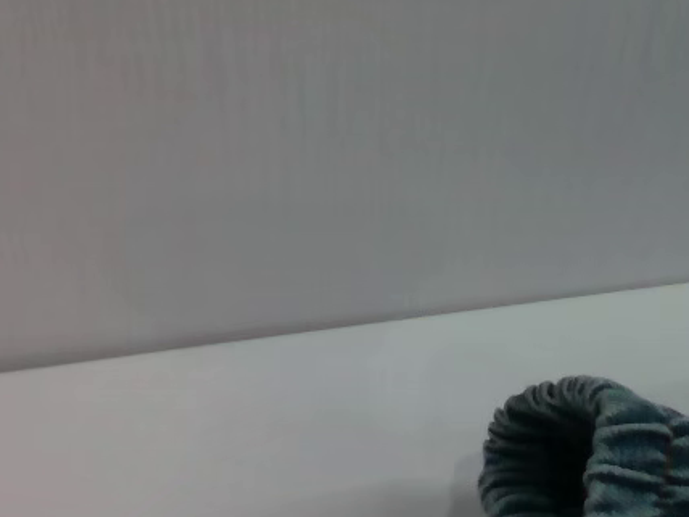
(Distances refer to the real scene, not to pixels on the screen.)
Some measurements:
<question>How far is it from the spot at x=82, y=450 over to the spot at x=509, y=166? A rough figure will do. Spell it out.</question>
<answer>six inches</answer>
<question>Does the spot at x=82, y=450 sit beyond the 19 inches mark from the camera?</question>
<answer>nope</answer>
<question>What distance separates the spot at x=652, y=326 from the spot at x=116, y=103? A rough figure will do. Spell it out.</question>
<answer>seven inches</answer>
<question>Tell me how far into the scene the spot at x=652, y=326 sits, measured from the camera. A rough figure will do. Spell it out.</question>
<answer>thirteen inches</answer>
